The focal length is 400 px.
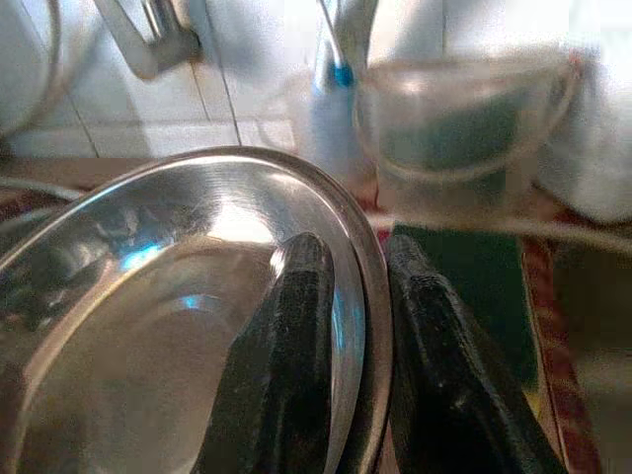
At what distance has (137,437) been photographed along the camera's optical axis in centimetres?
12.9

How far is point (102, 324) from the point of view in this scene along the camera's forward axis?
16.7 cm

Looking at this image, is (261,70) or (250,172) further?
(261,70)

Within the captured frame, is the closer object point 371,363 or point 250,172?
point 371,363

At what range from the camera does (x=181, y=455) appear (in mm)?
122

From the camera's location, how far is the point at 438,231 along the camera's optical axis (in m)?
0.220

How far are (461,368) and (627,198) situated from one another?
235mm

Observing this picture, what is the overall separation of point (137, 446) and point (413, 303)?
0.357ft

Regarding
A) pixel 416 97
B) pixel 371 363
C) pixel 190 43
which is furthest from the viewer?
pixel 190 43

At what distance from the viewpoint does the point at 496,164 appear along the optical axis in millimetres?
223

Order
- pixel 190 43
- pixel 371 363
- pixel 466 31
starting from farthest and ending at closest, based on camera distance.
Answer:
pixel 190 43 > pixel 466 31 > pixel 371 363

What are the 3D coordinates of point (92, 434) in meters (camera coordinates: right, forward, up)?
(-0.075, 0.134, -0.068)

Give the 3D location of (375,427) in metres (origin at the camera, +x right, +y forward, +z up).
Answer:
(0.011, 0.069, -0.034)

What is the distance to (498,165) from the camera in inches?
8.81

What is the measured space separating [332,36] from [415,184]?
10.3cm

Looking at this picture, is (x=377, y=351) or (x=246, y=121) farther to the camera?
(x=246, y=121)

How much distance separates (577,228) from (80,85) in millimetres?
461

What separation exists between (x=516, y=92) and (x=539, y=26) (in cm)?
10.1

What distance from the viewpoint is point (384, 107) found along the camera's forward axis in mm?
229

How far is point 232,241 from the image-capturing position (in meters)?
0.170

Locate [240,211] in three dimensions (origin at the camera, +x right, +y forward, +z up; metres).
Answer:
(-0.031, 0.165, 0.008)

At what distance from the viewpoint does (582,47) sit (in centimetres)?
21.5

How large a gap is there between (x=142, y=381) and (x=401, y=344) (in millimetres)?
112
